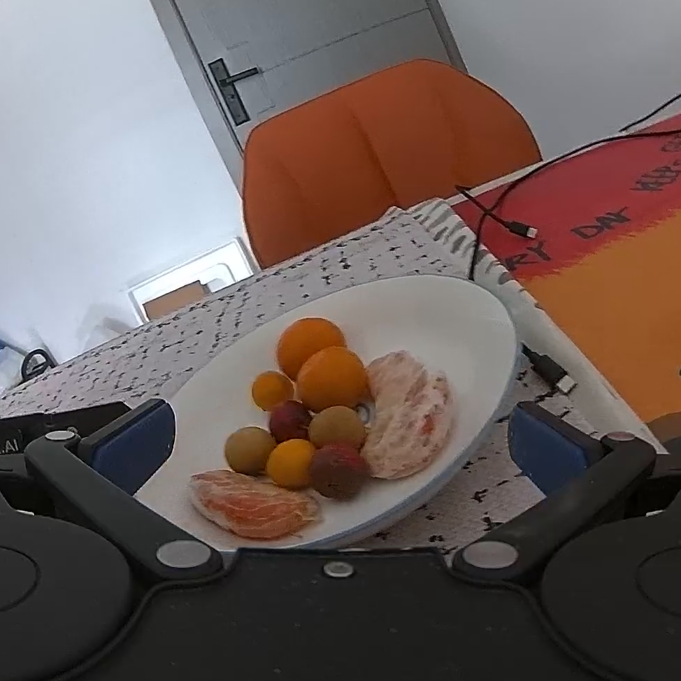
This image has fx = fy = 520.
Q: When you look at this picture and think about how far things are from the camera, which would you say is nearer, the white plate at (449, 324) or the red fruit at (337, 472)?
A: Going with the red fruit.
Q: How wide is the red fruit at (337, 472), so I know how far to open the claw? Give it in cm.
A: About 2.5cm.
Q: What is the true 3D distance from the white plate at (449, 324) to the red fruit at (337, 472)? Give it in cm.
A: I'd say 10.3cm.
